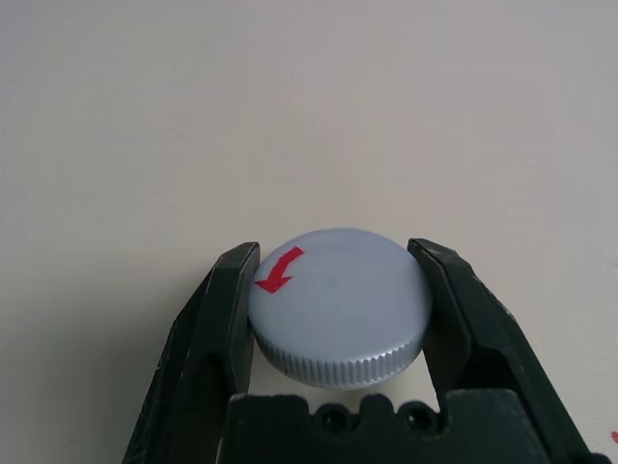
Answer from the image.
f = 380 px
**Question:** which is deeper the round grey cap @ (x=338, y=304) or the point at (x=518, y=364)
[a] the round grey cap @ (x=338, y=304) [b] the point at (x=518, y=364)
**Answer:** [a]

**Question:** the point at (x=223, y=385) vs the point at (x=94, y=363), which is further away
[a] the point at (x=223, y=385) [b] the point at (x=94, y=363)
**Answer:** [b]

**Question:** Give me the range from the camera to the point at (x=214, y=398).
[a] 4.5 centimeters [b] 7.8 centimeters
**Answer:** [b]

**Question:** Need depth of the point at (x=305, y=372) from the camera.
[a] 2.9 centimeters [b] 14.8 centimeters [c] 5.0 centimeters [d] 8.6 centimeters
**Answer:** [d]

